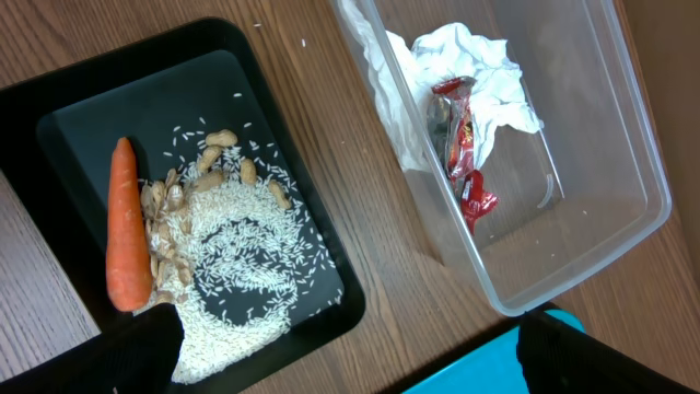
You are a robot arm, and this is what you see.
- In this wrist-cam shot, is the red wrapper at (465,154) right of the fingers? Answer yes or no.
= yes
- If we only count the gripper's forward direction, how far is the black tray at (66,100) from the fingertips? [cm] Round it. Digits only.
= 20
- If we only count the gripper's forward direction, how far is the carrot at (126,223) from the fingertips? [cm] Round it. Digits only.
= 16
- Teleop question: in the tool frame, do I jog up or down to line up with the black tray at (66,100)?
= up
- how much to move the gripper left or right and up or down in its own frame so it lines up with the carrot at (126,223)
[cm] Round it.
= left by 17, then down by 6
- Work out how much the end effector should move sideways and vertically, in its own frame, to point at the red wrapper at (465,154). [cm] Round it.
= right by 10, then down by 3
